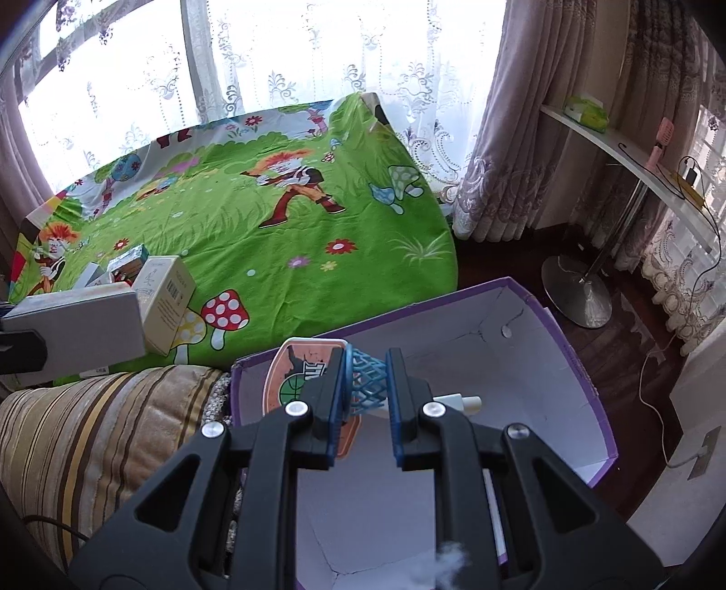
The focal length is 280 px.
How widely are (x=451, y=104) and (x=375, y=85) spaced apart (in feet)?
0.877

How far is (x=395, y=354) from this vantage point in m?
0.114

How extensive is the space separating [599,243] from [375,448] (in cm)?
152.3

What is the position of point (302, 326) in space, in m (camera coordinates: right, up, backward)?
(-0.060, -0.041, -0.254)

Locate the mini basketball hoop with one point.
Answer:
(300, 377)

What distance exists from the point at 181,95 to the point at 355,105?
554 millimetres

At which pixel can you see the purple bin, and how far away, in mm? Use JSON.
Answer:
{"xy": [541, 378], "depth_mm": 262}

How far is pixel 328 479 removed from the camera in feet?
0.797

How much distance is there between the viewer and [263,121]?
22.81 inches

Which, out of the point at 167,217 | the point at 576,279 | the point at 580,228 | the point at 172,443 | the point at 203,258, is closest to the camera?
the point at 172,443

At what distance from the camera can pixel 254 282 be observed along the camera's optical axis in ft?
0.950

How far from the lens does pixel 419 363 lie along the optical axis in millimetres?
336

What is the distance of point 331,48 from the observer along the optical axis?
0.551 metres

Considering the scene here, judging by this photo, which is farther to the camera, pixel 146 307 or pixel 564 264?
pixel 564 264

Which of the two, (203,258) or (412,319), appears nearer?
(412,319)

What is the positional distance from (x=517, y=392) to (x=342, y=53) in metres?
0.849

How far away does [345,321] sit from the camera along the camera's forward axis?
0.258 meters

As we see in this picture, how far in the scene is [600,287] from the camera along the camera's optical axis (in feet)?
3.321

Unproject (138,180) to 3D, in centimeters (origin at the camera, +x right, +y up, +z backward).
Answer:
(-59.6, 26.4, -50.4)
